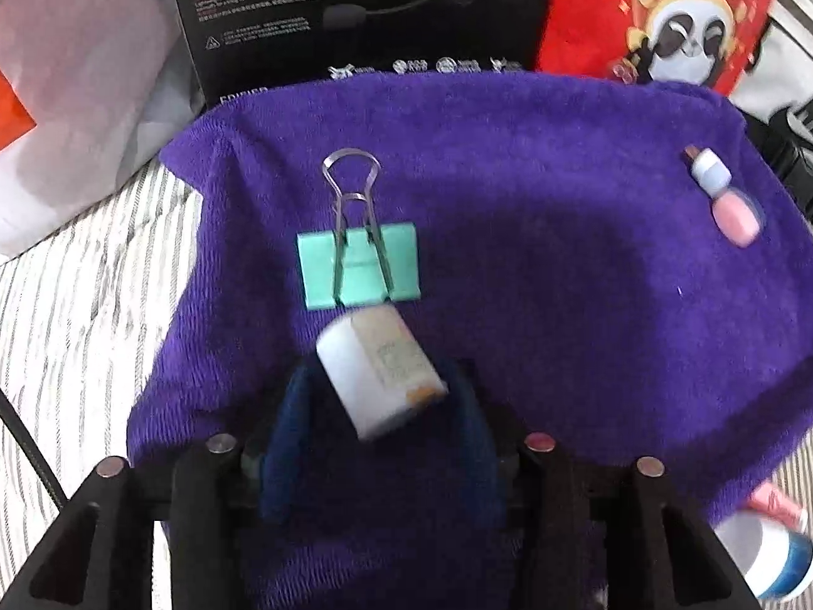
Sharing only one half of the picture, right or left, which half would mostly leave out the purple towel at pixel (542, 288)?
left
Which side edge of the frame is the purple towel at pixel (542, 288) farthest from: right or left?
left
